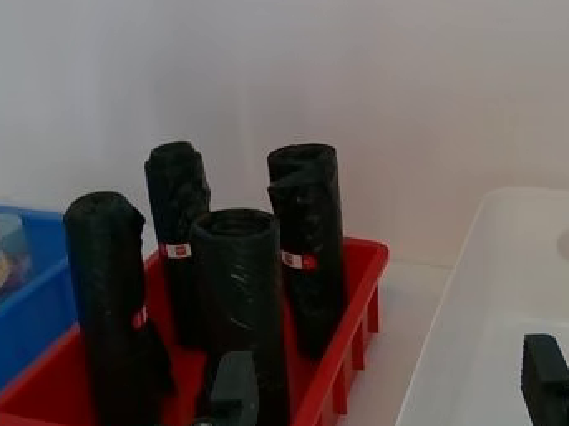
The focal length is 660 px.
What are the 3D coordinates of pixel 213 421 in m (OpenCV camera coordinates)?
(-0.015, 0.046, 0.151)

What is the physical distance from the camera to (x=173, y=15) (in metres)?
0.606

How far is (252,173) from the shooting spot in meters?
0.648

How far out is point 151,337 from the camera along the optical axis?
427 millimetres

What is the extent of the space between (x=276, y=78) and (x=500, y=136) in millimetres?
207

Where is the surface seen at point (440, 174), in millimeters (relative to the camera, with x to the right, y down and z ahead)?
(139, -34, 570)

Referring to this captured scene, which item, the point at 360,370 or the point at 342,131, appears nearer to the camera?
the point at 360,370

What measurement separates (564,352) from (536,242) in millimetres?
84

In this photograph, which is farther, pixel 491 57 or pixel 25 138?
pixel 25 138

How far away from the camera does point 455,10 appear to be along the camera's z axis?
501 mm

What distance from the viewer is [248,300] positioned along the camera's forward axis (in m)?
0.360

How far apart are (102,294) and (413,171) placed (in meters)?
0.298

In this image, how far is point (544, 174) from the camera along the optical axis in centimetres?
53.0

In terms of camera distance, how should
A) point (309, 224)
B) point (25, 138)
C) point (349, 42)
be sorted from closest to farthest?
point (309, 224)
point (349, 42)
point (25, 138)

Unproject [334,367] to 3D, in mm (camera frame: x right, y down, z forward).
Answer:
(30, 91, 393)

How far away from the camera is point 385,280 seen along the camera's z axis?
59.9 centimetres

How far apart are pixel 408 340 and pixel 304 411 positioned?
180 mm

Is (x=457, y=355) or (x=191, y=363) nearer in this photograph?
(x=457, y=355)

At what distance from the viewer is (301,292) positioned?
1.542ft

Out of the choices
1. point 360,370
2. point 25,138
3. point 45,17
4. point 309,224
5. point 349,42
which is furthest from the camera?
point 25,138

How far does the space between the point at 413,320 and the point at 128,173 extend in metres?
0.344

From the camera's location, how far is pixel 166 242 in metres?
0.489

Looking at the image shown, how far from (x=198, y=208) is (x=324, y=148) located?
99 mm
